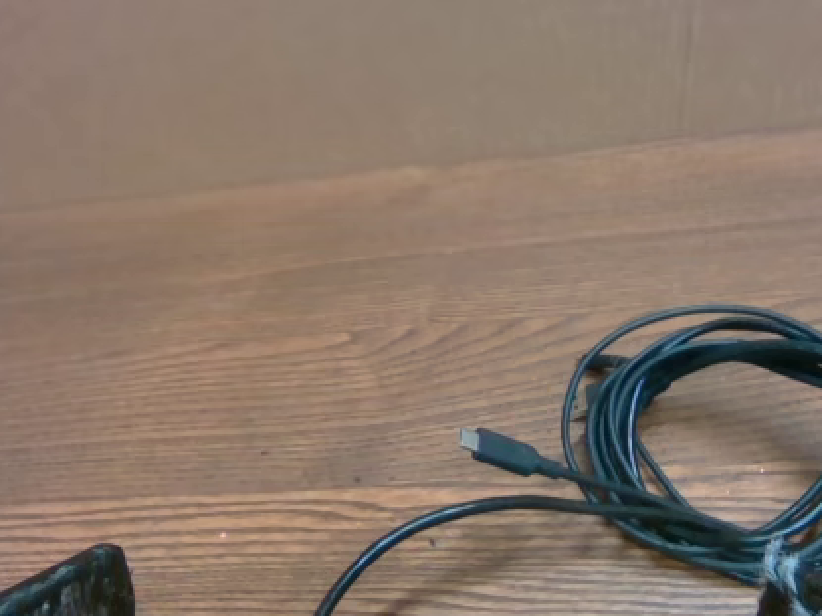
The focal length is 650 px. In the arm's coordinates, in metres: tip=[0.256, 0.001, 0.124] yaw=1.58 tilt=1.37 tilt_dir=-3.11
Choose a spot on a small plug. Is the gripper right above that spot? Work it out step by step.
Small plug: at (492, 446)
Where the gripper would land: below the picture
Offset right in the picture ~ 0.004 m
Offset up in the picture ~ 0.105 m
Picture right, in the arm's axes = (cos(yaw), sin(yaw)) = (cos(1.58), sin(1.58)) = (-0.009, 1.000)
Picture up, in the arm's axes = (-sin(yaw), cos(yaw)) = (-1.000, -0.009)
Move = offset right * picture right + offset up * picture up = 0.004 * (-0.009, 1.000) + 0.105 * (-1.000, -0.009) = (-0.105, 0.003) m
New position = tip + move = (0.256, 0.001) + (-0.105, 0.003) = (0.151, 0.004) m
Distance to move = sqrt((-0.105)**2 + 0.003**2) = 0.105 m
Lined up (within 0.02 m)? 0.105 >= 0.02, so no
